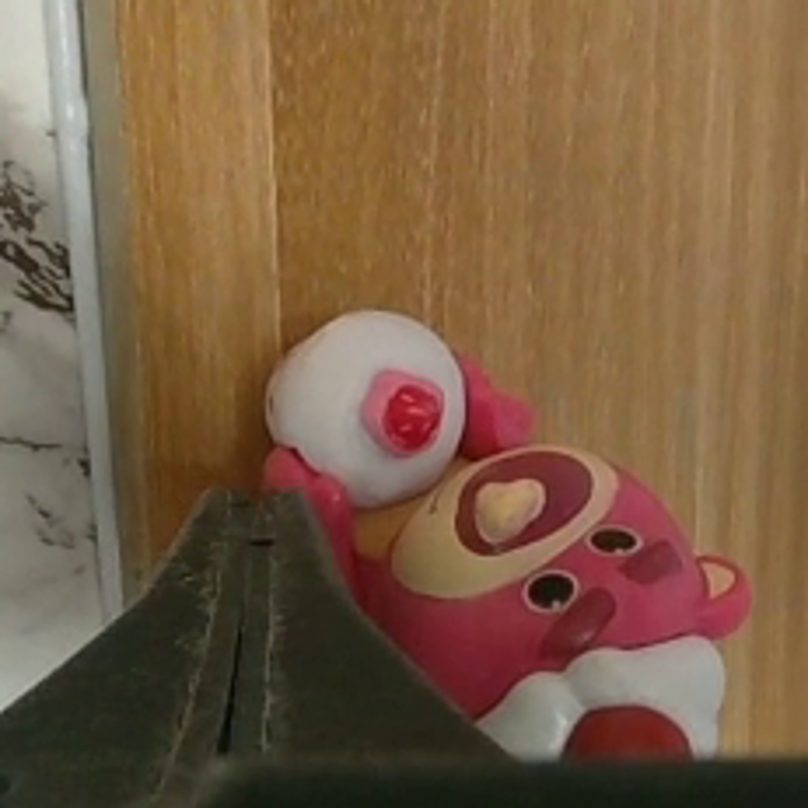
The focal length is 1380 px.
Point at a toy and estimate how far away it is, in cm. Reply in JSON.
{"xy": [508, 557], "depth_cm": 14.3}
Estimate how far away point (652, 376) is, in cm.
21.0
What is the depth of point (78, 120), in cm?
16.3
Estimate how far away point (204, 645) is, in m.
0.10
